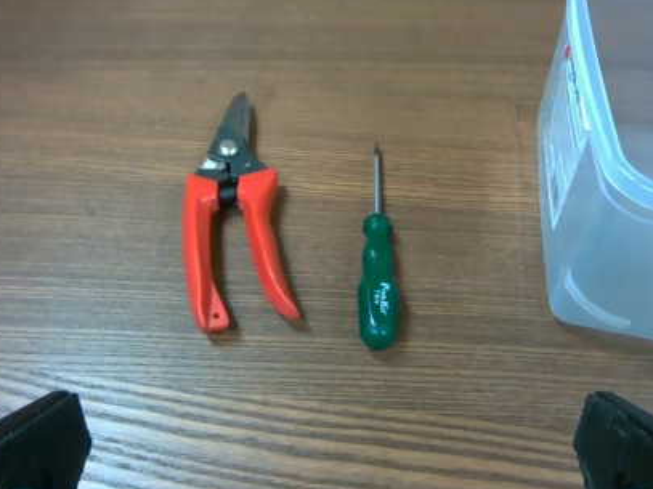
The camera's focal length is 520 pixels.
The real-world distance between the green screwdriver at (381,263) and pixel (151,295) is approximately 0.113 meters.
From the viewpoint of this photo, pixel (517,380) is 0.226 meters away.
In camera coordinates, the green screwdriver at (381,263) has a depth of 0.246 meters.
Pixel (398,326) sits 0.243 meters from the camera.
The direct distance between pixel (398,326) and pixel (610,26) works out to 0.205 meters.
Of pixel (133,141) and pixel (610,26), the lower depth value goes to pixel (610,26).
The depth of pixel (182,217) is 0.288 meters.
